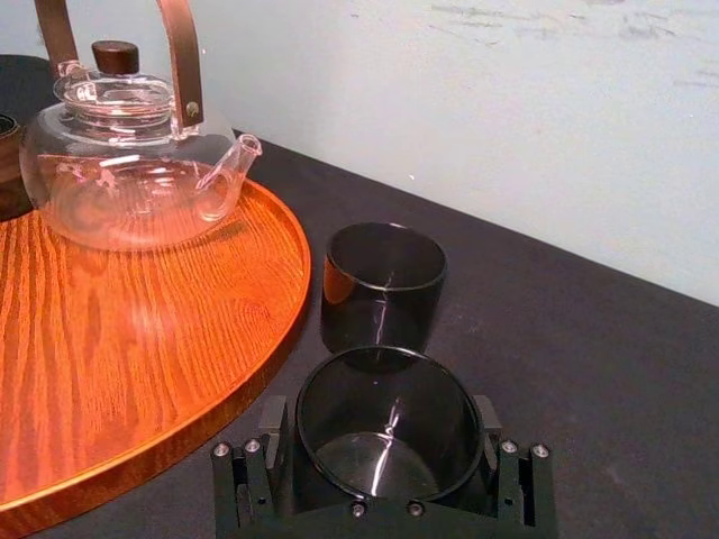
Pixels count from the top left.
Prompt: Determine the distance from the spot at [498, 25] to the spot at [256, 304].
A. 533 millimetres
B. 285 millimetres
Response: B.

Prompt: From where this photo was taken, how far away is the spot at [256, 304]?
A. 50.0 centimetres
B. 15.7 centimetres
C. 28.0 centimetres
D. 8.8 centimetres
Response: C.

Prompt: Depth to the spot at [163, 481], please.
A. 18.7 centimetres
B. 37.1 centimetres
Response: A.

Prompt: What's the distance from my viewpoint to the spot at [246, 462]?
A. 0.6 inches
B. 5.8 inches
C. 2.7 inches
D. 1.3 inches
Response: B.

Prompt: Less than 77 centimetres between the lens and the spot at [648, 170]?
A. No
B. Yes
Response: B.

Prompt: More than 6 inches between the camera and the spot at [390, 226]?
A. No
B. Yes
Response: B.

